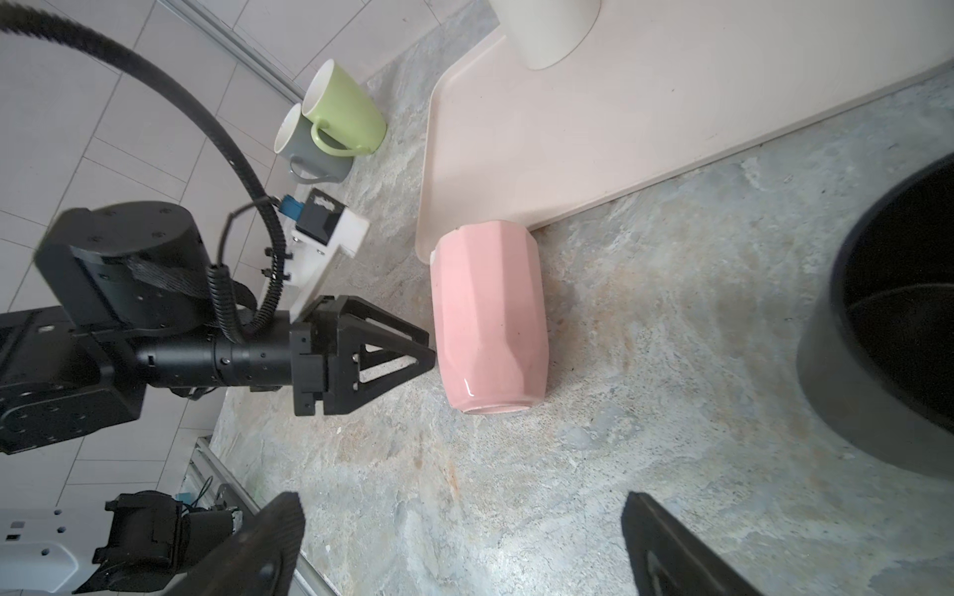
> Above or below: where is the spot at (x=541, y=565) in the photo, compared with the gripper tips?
The spot at (x=541, y=565) appears below the gripper tips in the photo.
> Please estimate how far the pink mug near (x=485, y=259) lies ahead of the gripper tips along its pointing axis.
The pink mug is 152 mm ahead.
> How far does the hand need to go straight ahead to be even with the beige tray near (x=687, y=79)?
Around 227 mm to go.
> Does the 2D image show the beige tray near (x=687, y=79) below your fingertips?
No.
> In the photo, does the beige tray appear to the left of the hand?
no
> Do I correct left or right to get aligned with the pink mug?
The answer is right.
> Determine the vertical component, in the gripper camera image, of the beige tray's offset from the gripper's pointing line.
Jog 123 mm up.
